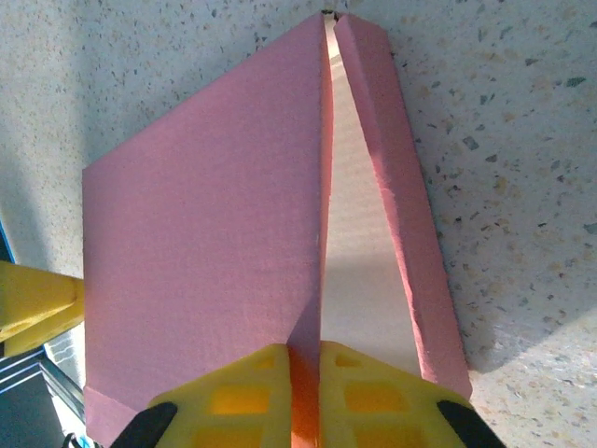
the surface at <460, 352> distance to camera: 13 centimetres
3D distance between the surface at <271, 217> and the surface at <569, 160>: 8 centimetres
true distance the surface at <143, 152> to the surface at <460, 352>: 16 centimetres
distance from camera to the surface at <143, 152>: 17 centimetres
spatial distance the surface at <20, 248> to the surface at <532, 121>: 59 centimetres
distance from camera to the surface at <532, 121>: 10 centimetres
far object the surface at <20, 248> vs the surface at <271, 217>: the surface at <20, 248>
